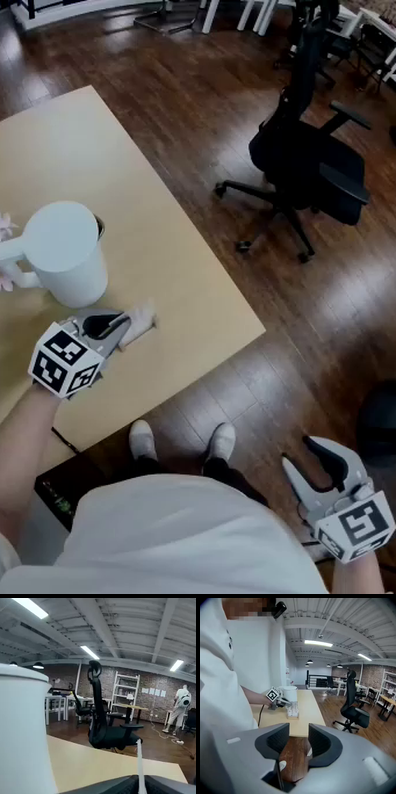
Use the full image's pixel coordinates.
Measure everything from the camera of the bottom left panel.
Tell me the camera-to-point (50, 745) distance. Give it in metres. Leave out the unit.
0.36
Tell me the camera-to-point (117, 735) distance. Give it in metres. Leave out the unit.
1.00
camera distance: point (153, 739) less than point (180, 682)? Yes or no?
Yes
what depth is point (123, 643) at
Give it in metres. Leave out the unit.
3.44
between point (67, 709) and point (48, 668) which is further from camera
point (48, 668)
